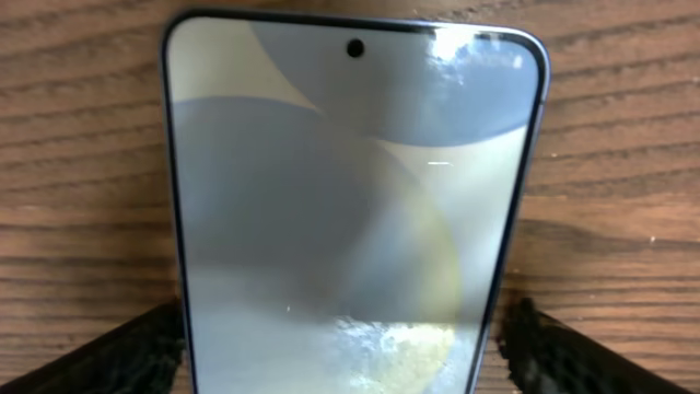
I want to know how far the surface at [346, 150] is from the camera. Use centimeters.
8.2 centimeters

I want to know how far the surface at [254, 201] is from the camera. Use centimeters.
8.6 centimeters

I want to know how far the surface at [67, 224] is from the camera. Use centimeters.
8.7 centimeters

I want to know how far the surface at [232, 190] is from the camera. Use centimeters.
8.5 centimeters

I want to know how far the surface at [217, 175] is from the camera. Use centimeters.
8.4 centimeters

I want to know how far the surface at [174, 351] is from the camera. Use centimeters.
9.2 centimeters

